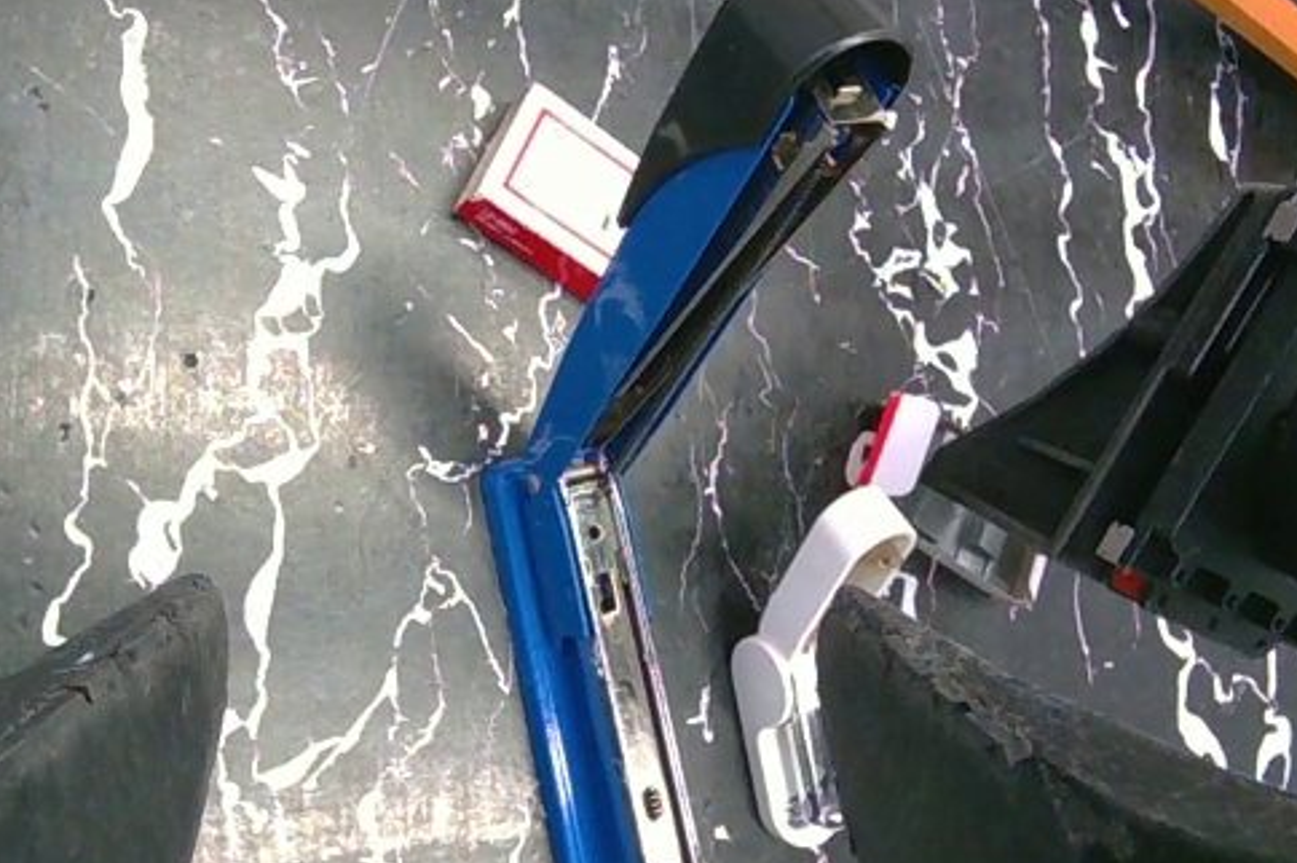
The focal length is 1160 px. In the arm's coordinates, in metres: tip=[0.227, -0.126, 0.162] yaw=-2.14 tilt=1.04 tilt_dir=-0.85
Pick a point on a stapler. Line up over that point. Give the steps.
Stapler: at (773, 119)
Going straight down, the gripper lands at: (262, 599)
Gap right in the image ≈ 0.051 m
Gap up in the image ≈ 0.079 m
Image right, in the arm's axes = (cos(yaw), sin(yaw)) = (cos(-2.14), sin(-2.14)) = (-0.539, -0.842)
Image up, in the arm's axes = (-sin(yaw), cos(yaw)) = (0.842, -0.539)
Move = gap right * image right + gap up * image up = 0.051 * (-0.539, -0.842) + 0.079 * (0.842, -0.539) = (0.039, -0.086) m
Target = tip + move = (0.227, -0.126) + (0.039, -0.086) = (0.266, -0.212) m
Distance to move = sqrt(0.039^2 + (-0.086)^2) = 0.094 m
Lined up before the move (within 0.02 m)? 0.094 >= 0.02, so no
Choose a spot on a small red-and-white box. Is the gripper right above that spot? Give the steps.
Small red-and-white box: at (545, 191)
Going straight down, the gripper lands at: (262, 599)
Gap right in the image ≈ 0.069 m
Gap up in the image ≈ 0.108 m
Image right, in the arm's axes = (cos(yaw), sin(yaw)) = (cos(-2.14), sin(-2.14)) = (-0.539, -0.842)
Image up, in the arm's axes = (-sin(yaw), cos(yaw)) = (0.842, -0.539)
Move = gap right * image right + gap up * image up = 0.069 * (-0.539, -0.842) + 0.108 * (0.842, -0.539) = (0.054, -0.116) m
Target = tip + move = (0.227, -0.126) + (0.054, -0.116) = (0.281, -0.242) m
Distance to move = sqrt(0.054^2 + (-0.116)^2) = 0.128 m
Lined up (within 0.02 m)? 0.128 >= 0.02, so no
